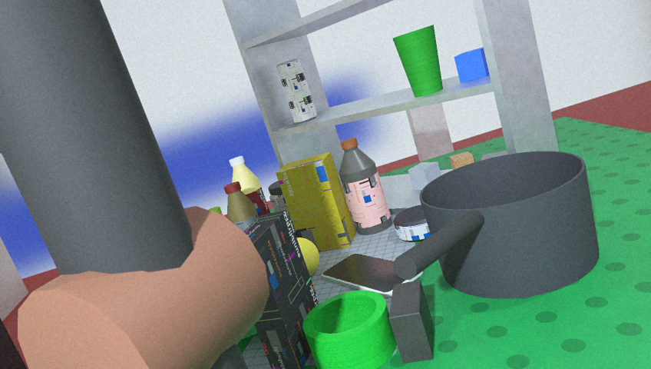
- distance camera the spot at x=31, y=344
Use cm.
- 29.2 cm.
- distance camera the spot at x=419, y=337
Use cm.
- 49.2 cm.
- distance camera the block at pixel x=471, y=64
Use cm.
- 83.6 cm.
